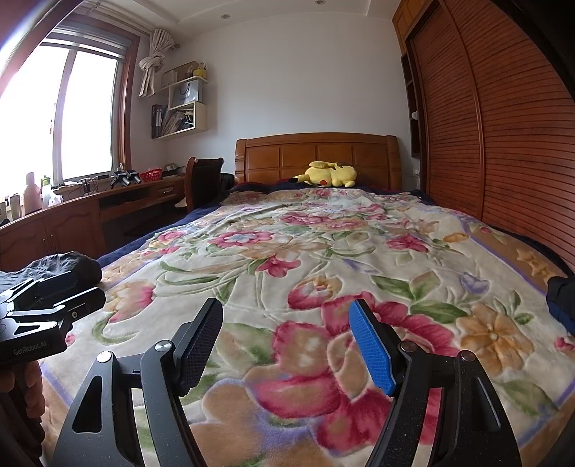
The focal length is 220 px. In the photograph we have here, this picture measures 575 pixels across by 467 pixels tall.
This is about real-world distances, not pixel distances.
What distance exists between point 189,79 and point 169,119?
400mm

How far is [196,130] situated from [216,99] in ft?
1.062

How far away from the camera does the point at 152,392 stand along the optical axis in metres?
0.053

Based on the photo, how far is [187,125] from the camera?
5.550 feet

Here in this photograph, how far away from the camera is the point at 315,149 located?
1.584m

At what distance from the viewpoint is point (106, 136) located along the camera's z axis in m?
1.238

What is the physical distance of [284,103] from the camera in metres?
1.570

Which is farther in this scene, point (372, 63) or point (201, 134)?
point (201, 134)

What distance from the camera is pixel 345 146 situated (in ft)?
5.062

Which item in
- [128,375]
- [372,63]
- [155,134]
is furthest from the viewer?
[155,134]

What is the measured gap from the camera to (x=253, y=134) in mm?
1700

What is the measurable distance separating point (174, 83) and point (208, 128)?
55.6 cm

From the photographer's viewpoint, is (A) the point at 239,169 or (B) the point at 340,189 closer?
(B) the point at 340,189

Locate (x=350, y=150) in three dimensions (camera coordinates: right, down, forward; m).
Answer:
(0.456, -0.727, 1.543)

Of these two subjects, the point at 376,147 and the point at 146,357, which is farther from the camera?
the point at 376,147

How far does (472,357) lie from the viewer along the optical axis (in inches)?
2.45

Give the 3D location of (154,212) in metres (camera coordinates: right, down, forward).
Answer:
(-0.955, -0.272, 1.457)

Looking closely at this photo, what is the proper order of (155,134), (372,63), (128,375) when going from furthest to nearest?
1. (155,134)
2. (372,63)
3. (128,375)

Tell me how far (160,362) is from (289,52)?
6.905ft

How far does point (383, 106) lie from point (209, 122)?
1.438 m

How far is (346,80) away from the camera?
1407 millimetres

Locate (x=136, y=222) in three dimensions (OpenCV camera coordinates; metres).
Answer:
(-1.029, -0.185, 1.329)

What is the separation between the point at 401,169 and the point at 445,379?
185.8 cm
